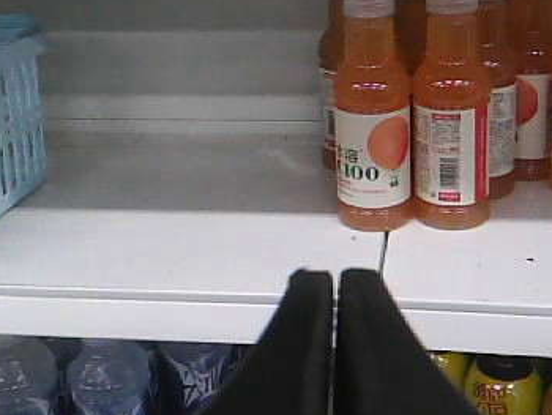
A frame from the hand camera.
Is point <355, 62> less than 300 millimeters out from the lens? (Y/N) N
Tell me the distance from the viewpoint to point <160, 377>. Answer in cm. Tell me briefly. Point <160, 377> has a depth from the camera of 77.9 centimeters.
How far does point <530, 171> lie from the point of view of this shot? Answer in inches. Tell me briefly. The camera sees point <530, 171> at a depth of 27.8 inches.
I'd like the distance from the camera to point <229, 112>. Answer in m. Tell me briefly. Looking through the camera, point <229, 112> is about 0.882 meters away.
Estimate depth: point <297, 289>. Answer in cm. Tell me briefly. The camera is separated from point <297, 289> by 10.8 centimeters.
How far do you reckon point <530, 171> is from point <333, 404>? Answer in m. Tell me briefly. The distance of point <530, 171> from point <333, 404> is about 0.648 meters.
